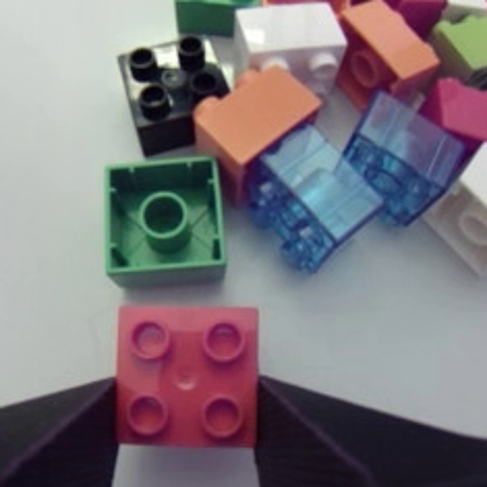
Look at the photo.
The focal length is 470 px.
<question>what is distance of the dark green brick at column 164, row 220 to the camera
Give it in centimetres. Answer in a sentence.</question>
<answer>In this image, the depth of the dark green brick at column 164, row 220 is roughly 13.4cm.</answer>
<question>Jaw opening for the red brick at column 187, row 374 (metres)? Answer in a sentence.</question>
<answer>The real width of the red brick at column 187, row 374 is roughly 0.032m.</answer>
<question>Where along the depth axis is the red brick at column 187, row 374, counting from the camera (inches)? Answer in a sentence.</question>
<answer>The red brick at column 187, row 374 has a depth from the camera of 4.2in.</answer>
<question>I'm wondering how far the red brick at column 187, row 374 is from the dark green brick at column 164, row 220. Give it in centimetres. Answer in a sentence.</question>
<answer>A string stretched from the dark green brick at column 164, row 220 to the red brick at column 187, row 374 would measure 4.7cm.</answer>
